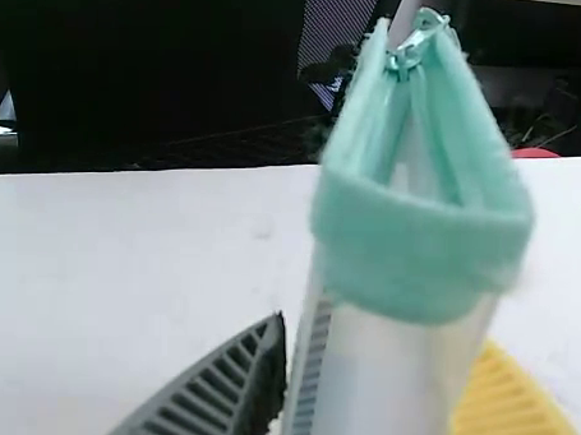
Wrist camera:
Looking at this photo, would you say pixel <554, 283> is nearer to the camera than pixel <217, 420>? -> No
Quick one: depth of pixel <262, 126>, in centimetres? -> 76.3
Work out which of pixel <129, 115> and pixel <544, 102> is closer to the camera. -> pixel <129, 115>
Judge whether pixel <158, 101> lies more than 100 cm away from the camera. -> No
